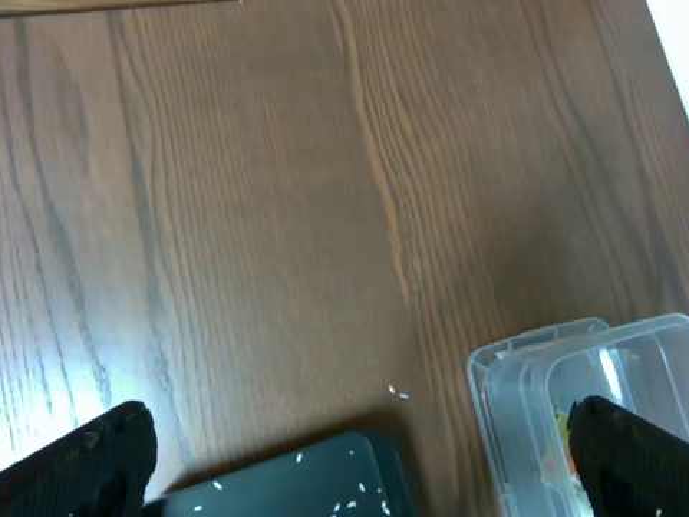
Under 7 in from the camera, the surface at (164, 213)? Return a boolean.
False
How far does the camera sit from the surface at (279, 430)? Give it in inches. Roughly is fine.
Looks like 14 in.
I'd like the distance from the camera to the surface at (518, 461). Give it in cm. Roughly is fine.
Around 36 cm.
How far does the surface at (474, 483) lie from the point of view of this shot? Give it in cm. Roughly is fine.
Maybe 37 cm.
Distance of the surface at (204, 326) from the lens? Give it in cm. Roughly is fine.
Close to 36 cm.
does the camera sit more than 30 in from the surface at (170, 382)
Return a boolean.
False
